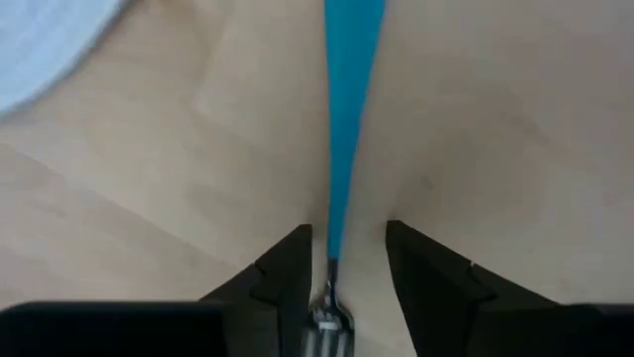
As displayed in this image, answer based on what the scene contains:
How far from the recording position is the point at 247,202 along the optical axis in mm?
110

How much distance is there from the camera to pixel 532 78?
3.40 inches

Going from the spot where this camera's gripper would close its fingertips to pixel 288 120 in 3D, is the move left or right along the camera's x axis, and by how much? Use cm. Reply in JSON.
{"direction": "left", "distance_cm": 1.9}

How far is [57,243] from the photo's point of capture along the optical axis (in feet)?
0.415

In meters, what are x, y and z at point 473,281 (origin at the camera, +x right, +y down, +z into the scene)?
(0.031, 0.020, 0.065)

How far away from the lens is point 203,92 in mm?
94

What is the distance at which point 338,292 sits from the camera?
125 mm

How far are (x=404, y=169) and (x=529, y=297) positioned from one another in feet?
0.162

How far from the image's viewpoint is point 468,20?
0.081 meters

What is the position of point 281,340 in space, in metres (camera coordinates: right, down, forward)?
(-0.007, 0.031, 0.061)

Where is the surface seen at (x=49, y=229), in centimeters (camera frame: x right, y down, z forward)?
(-10.5, 1.9, 12.4)

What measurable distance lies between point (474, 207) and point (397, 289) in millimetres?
37

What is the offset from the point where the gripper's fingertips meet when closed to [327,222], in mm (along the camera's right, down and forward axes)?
(-7, -4, 2)

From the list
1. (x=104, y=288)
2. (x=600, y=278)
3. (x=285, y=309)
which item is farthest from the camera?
(x=104, y=288)

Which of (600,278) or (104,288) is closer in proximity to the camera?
(600,278)

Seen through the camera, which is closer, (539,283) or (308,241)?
(308,241)

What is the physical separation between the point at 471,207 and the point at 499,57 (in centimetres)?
4.6

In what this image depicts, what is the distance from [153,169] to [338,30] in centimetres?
7.4

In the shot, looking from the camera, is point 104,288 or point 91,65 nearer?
point 91,65

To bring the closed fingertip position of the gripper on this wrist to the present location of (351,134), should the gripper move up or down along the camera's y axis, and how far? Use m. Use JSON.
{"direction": "up", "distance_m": 0.032}

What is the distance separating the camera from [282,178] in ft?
0.343

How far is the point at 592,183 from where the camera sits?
98mm

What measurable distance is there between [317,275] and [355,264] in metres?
0.015

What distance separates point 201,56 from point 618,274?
0.156m

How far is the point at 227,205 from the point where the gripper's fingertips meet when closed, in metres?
0.043

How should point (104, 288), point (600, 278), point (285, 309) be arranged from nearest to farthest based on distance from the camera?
point (285, 309)
point (600, 278)
point (104, 288)

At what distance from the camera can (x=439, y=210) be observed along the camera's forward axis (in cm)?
10.5
